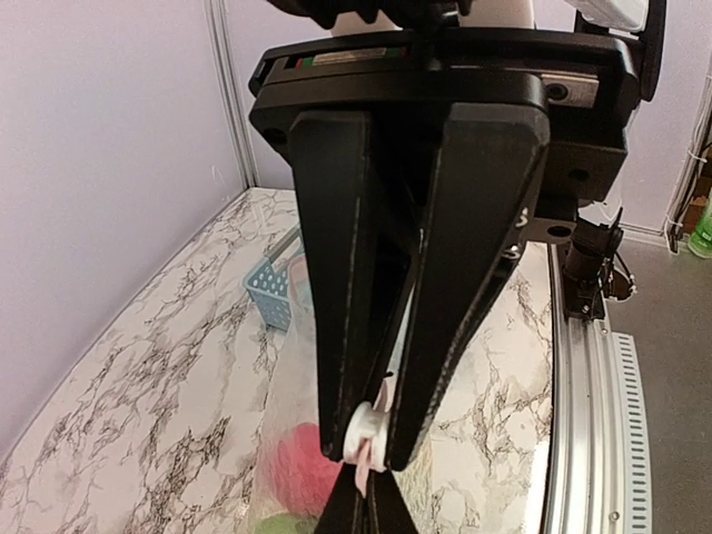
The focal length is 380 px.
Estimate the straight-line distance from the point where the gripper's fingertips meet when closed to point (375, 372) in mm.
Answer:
28

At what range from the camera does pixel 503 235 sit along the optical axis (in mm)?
64

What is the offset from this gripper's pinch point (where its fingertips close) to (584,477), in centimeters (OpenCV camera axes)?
(24.5, 17.2, 23.2)

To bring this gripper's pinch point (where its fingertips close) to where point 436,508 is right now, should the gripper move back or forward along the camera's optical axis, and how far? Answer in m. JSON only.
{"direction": "forward", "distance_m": 0.236}

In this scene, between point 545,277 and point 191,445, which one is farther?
point 545,277

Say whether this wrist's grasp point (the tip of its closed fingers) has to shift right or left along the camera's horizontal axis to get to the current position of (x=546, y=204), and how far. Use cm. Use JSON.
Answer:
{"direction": "right", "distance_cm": 5.5}

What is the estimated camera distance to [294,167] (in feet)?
0.26

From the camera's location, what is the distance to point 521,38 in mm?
68

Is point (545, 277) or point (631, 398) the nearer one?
point (631, 398)

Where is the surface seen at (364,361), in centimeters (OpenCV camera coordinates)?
(0.0, 2.0, 8.6)

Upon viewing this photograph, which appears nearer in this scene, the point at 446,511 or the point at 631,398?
the point at 446,511

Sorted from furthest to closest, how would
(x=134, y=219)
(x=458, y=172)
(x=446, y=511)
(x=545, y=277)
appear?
(x=134, y=219) > (x=545, y=277) > (x=446, y=511) > (x=458, y=172)

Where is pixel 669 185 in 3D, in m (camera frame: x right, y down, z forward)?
(0.640, -0.186, 0.589)

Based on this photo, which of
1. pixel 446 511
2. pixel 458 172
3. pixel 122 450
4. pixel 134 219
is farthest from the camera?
pixel 134 219

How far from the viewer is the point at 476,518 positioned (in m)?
0.31

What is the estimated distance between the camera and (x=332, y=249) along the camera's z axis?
0.255 feet

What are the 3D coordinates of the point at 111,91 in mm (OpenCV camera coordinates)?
(-438, -319, 501)

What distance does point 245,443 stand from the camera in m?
0.40

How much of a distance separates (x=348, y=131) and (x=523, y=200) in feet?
0.12

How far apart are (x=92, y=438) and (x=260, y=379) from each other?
0.27 metres

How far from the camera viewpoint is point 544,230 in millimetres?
110

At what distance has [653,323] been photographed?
18.70 inches

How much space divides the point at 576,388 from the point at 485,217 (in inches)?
18.06

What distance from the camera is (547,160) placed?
8.7cm

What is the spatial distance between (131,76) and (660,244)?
1101mm

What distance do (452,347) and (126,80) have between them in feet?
2.40
